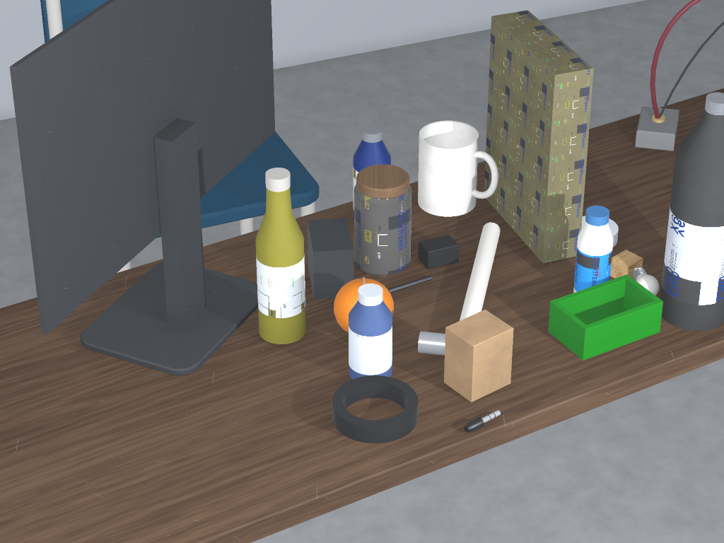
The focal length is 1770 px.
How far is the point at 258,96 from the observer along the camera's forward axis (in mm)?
2350

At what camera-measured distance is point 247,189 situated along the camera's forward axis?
3465 mm

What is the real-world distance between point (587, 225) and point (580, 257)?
44 millimetres

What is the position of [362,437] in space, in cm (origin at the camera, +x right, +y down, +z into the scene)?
(0.0, 19.4, 207.3)

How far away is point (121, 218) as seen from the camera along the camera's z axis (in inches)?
82.65

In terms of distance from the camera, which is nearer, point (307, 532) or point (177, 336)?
point (177, 336)

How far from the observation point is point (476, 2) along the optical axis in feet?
16.75

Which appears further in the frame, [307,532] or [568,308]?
[307,532]

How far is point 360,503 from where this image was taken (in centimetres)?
337.5

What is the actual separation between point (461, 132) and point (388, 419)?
0.59 meters

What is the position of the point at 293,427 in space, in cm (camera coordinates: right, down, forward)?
(-8.2, 18.5, 210.1)

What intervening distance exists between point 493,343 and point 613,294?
247 millimetres

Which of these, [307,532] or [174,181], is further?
[307,532]

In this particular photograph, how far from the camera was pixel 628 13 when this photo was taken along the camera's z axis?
17.262 ft

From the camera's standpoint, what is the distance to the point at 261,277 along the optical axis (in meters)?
2.20

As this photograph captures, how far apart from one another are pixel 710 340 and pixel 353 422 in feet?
1.62

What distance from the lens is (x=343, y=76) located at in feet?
16.12

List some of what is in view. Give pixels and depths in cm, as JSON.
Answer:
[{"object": "mug", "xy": [451, 168], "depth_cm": 247.0}, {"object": "jar", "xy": [382, 220], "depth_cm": 232.6}]
